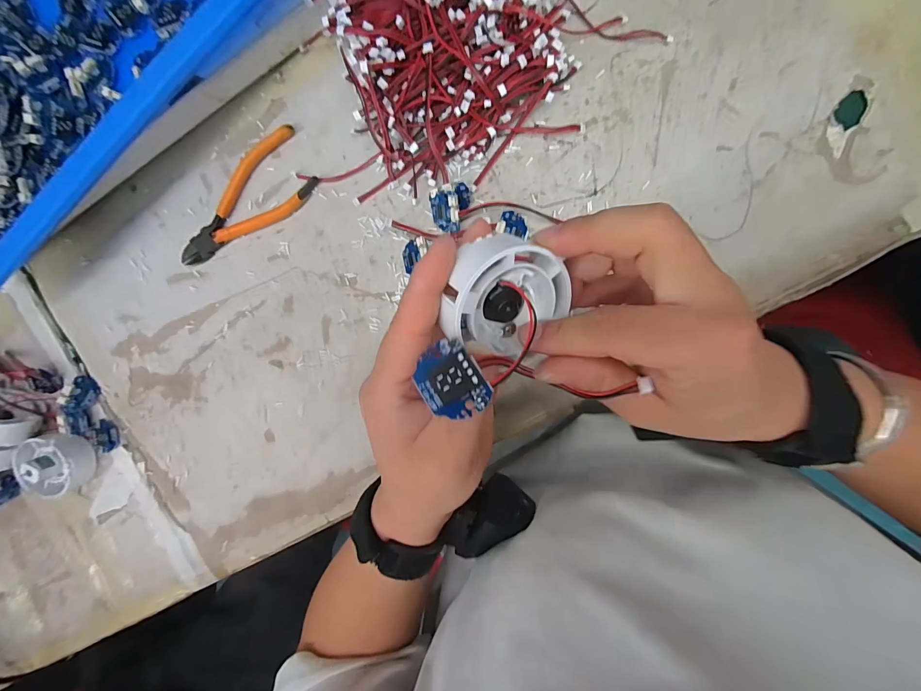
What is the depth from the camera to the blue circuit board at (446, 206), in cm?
27.5
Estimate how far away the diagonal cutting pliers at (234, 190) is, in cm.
30.3
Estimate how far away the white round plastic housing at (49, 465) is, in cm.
34.0
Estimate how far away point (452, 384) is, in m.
0.134
